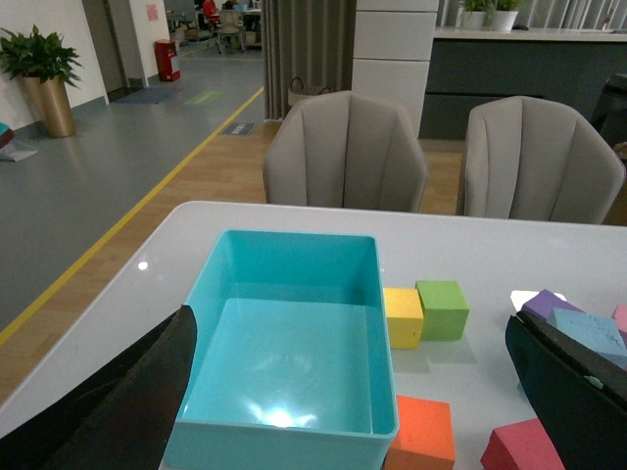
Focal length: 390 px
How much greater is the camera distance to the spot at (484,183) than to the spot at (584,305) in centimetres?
Around 33.8 cm deeper.
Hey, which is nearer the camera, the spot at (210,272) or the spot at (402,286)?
Looks like the spot at (210,272).
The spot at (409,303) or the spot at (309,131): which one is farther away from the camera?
I think the spot at (309,131).
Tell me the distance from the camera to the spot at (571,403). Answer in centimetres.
It's roughly 7.9 cm from the lens.
